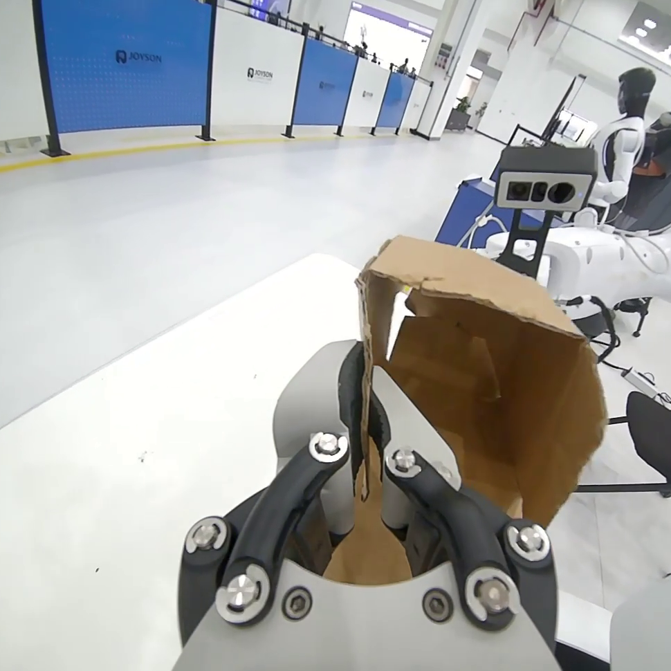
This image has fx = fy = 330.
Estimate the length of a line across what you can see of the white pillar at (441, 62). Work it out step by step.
Real span ≈ 69.9 cm
Edge pixels: (425, 56), (465, 72)
Span in pixels = √((465 - 425)² + (72 - 56)²) = 43 px
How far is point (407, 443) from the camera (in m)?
0.094
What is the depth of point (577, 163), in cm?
21.9
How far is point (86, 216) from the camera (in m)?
1.745
